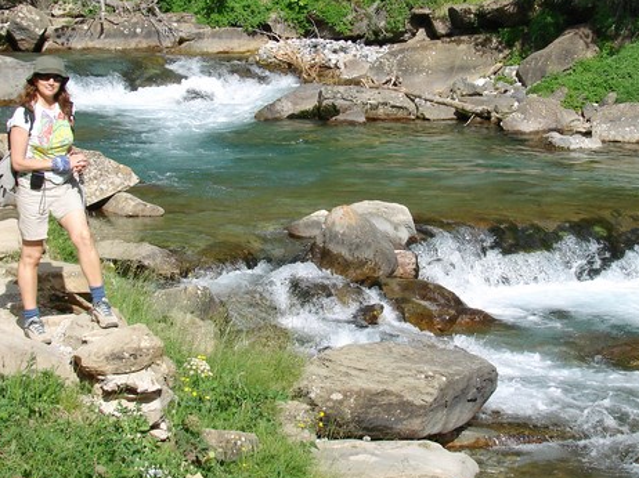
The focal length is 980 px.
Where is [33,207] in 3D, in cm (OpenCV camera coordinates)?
(-187, -21, 649)

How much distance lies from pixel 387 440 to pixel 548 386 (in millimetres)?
2057

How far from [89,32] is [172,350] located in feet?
74.0

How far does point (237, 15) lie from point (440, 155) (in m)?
12.2

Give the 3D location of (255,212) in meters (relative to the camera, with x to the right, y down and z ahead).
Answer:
(-0.87, -0.37, 13.35)

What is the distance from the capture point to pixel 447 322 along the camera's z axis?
10.4 metres

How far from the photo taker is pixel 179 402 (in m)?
6.15

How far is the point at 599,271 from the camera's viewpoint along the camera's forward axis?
1236 centimetres

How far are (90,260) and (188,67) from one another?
719 inches

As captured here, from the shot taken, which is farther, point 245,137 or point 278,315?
point 245,137

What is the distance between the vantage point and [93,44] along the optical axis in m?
27.5

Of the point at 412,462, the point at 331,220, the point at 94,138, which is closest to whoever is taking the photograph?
the point at 412,462

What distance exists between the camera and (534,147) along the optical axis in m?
18.5

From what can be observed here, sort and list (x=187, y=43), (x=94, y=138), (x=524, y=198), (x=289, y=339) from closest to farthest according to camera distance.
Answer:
(x=289, y=339)
(x=524, y=198)
(x=94, y=138)
(x=187, y=43)

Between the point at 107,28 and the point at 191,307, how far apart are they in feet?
67.8

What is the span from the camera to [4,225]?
9798 mm

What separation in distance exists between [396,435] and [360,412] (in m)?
0.35

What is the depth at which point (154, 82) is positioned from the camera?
76.5 feet

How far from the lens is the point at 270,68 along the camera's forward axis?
24.8 m

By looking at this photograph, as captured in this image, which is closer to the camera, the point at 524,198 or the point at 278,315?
the point at 278,315

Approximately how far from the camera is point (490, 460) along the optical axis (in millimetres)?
7558

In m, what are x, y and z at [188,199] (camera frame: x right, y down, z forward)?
(-1.86, -0.56, 14.00)

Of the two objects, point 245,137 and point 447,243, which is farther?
point 245,137
